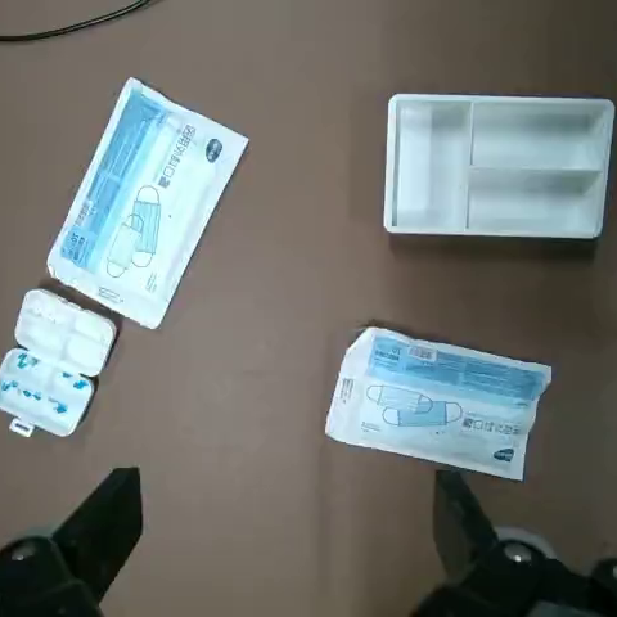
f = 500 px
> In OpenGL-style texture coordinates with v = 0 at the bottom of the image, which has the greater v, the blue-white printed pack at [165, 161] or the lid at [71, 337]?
The blue-white printed pack.
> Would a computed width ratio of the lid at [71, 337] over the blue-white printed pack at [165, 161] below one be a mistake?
No.
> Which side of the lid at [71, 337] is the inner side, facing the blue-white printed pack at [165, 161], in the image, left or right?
Right.
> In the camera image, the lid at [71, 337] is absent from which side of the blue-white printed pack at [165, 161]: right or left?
Right.
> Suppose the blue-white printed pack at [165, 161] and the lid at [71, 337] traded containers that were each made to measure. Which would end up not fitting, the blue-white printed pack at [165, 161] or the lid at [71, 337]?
The blue-white printed pack.
